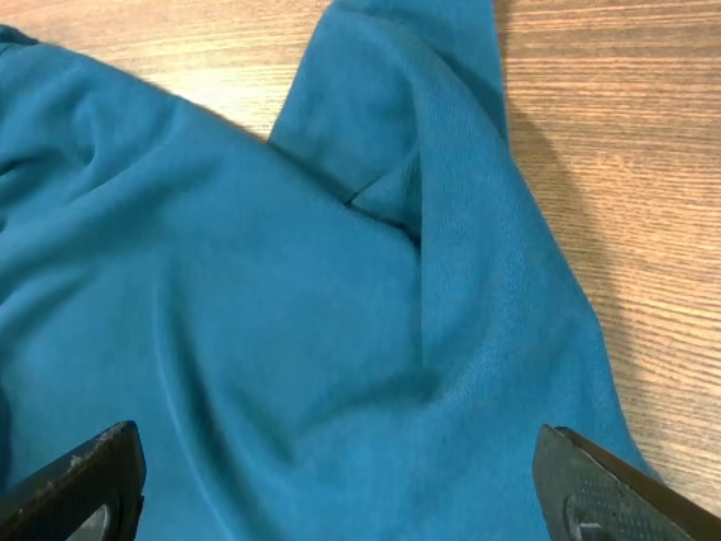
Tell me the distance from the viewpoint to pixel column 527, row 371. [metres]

0.218 m

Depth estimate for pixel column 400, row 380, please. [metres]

0.250 m

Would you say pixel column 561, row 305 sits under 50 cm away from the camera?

Yes

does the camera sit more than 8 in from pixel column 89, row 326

Yes

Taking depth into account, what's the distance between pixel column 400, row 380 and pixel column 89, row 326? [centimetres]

22.2 cm

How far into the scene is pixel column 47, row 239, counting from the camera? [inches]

12.6 in

